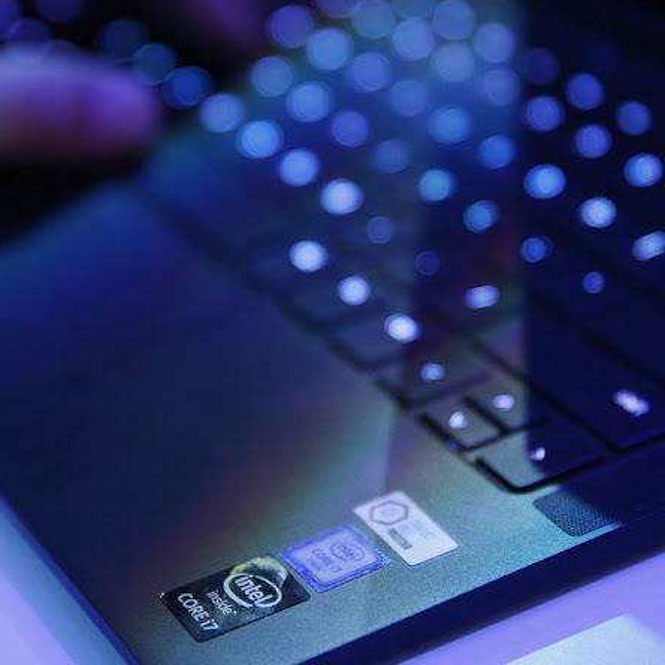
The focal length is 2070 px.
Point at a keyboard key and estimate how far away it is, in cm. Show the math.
Location: (540, 453)
Edge pixels: (478, 462), (598, 443)
Size in the image = √((598 - 478)² + (462 - 443)²) = 121 px
Real size ≈ 1.8 cm
Depth = focal length × real size / size in the image = 2070 × 1.8 / 121 = 30.8 cm
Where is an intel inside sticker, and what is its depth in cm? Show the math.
Location: (235, 597)
Edge pixels: (174, 614), (296, 580)
Size in the image = √((296 - 174)² + (614 - 580)²) = 127 px
Real size ≈ 1.7 cm
Depth = focal length × real size / size in the image = 2070 × 1.7 / 127 = 27.7 cm
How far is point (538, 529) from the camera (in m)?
0.290
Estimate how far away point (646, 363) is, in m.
0.315
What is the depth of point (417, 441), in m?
0.306
